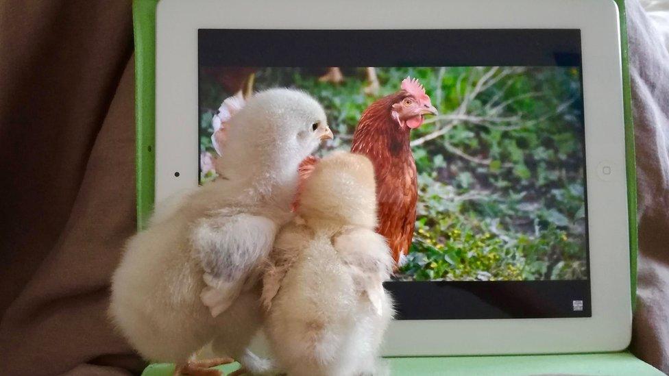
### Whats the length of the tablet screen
Roughly 22.4 centimetres.

